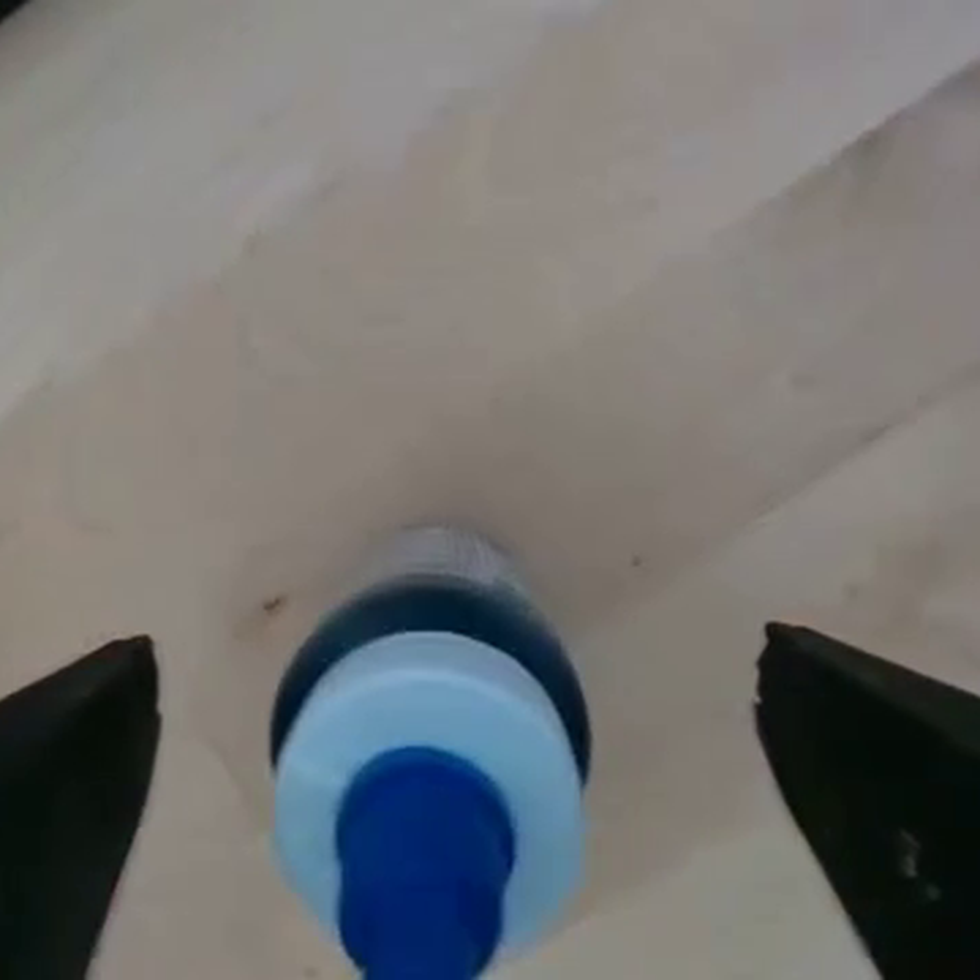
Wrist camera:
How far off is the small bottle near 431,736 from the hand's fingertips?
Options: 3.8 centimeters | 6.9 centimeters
3.8 centimeters
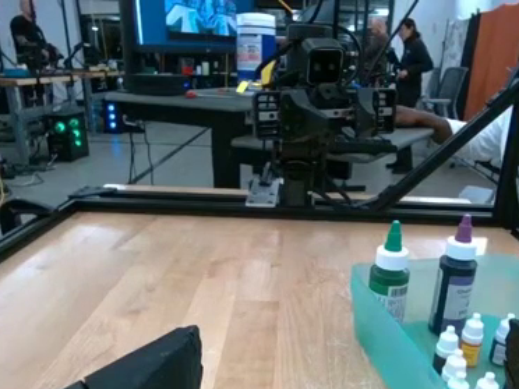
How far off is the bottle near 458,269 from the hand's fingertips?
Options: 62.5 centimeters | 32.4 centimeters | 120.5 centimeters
32.4 centimeters
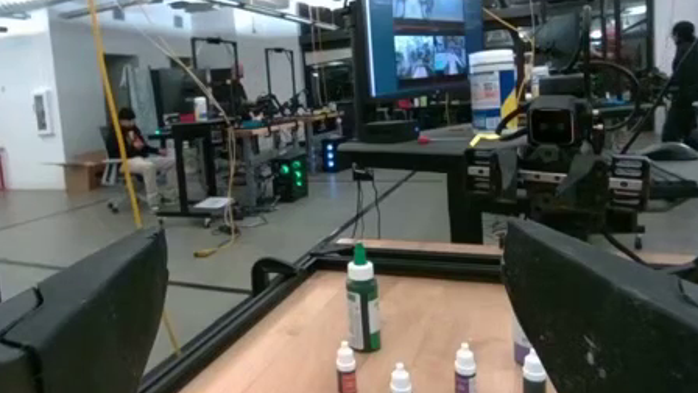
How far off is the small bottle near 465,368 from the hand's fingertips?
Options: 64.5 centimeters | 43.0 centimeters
43.0 centimeters
